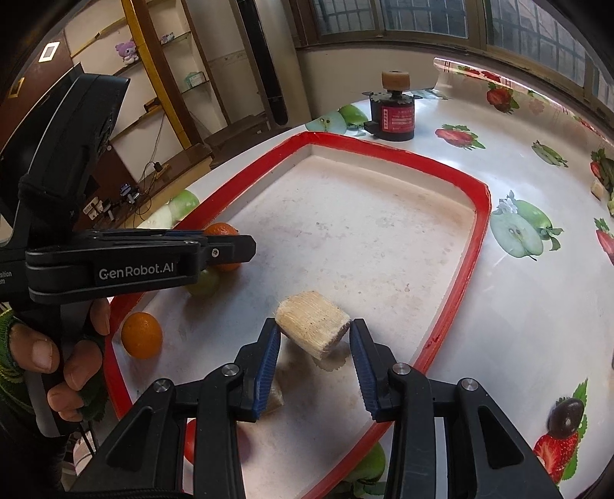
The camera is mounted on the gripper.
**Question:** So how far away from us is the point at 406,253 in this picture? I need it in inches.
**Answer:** 6.1 in

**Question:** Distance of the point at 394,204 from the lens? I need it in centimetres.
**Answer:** 18.5 cm

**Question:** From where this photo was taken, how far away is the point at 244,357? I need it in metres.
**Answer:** 0.087 m

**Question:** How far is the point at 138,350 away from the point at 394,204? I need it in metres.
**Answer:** 0.228 m

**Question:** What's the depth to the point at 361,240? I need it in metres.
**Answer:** 0.170 m

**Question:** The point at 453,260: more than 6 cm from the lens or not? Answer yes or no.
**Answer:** yes

